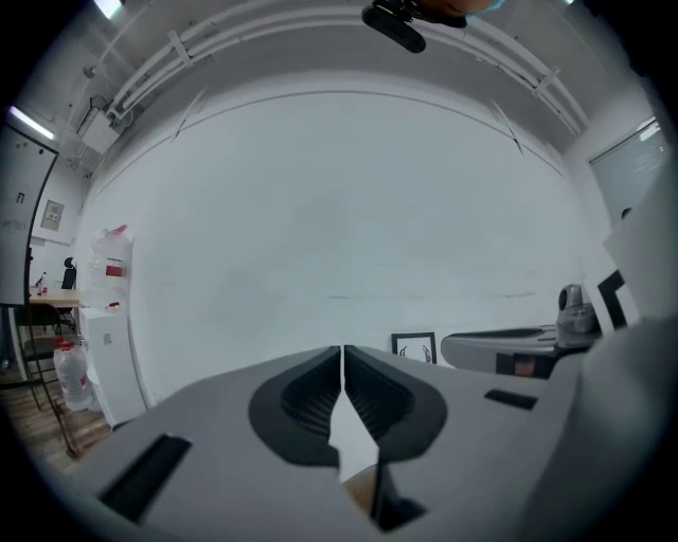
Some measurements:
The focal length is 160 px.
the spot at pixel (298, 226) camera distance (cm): 53.3
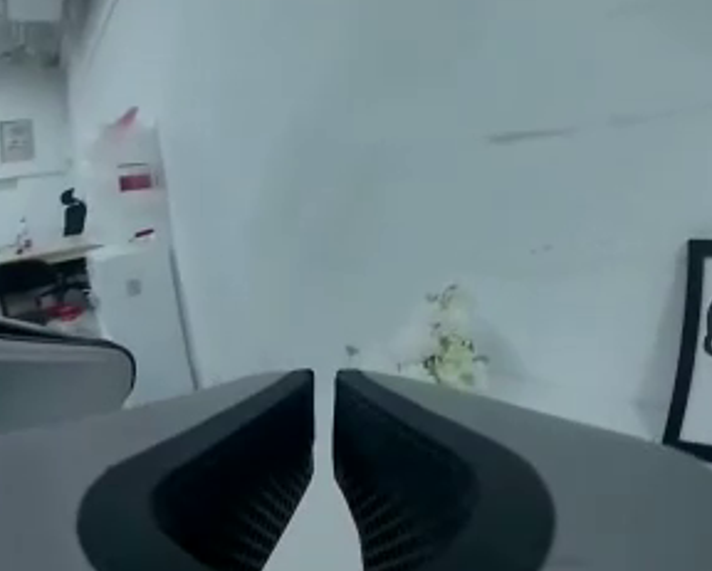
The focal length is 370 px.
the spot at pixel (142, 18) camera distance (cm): 113.4
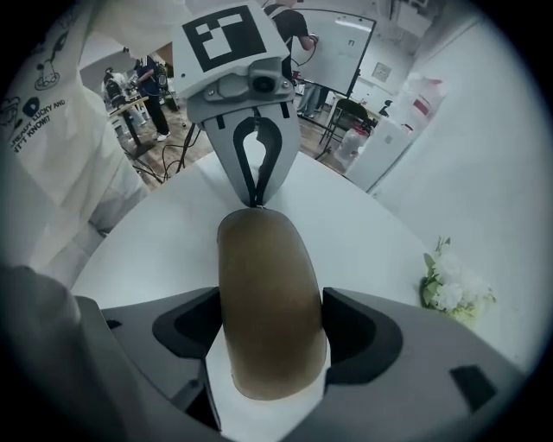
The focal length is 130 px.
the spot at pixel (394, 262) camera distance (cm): 16.5
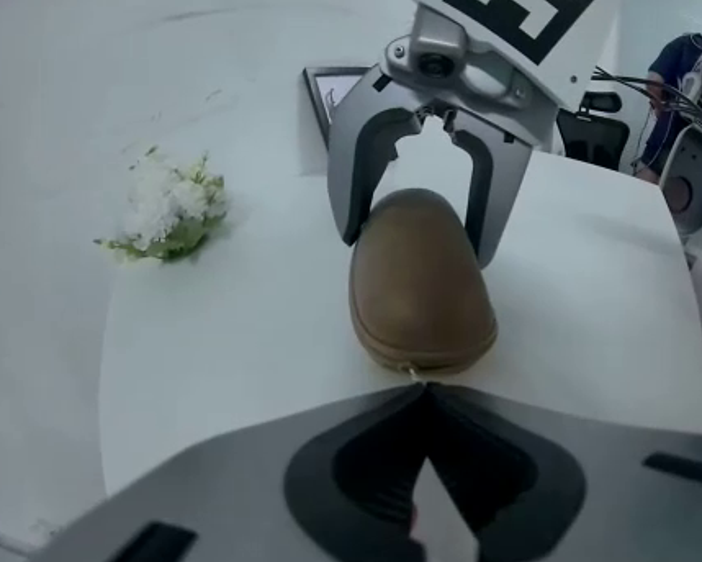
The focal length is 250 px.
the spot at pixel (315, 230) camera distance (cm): 28.6
